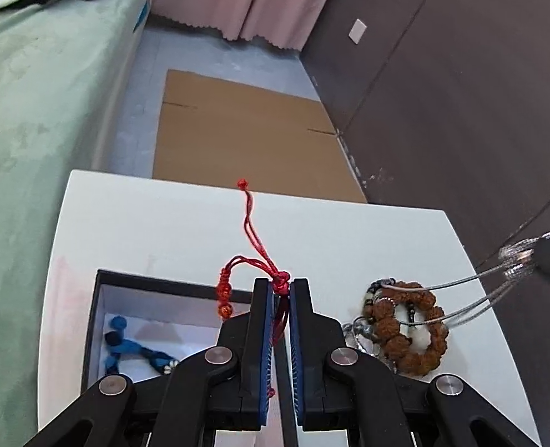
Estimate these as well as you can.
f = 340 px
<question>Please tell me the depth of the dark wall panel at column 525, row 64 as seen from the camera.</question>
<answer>Approx. 22.4 inches</answer>
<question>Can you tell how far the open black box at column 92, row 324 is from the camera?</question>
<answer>Approx. 5.7 inches</answer>
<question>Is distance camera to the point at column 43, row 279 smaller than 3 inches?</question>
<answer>No</answer>
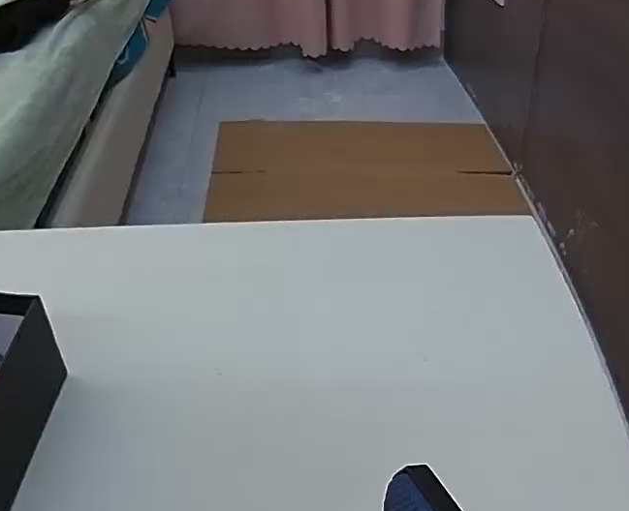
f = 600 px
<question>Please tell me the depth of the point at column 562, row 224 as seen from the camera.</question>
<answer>Approx. 41.6 inches</answer>
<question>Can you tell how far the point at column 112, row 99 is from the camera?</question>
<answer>Approx. 38.3 inches</answer>
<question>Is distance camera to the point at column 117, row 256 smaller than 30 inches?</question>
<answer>Yes</answer>
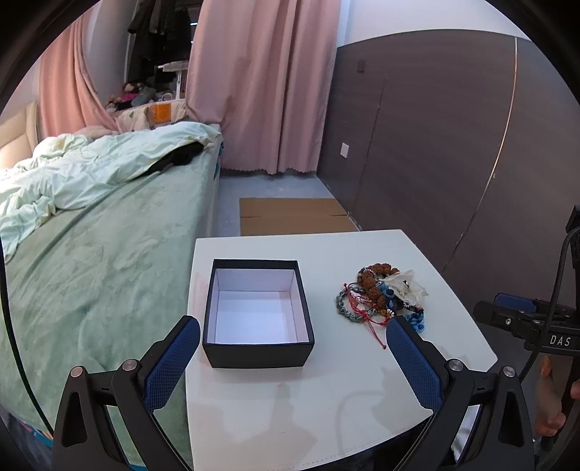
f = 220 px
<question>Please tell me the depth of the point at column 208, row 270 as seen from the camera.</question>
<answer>Approx. 12.6 inches</answer>
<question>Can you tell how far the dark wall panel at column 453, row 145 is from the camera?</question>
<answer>Approx. 22.6 inches</answer>
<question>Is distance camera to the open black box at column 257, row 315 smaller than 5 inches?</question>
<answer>No</answer>
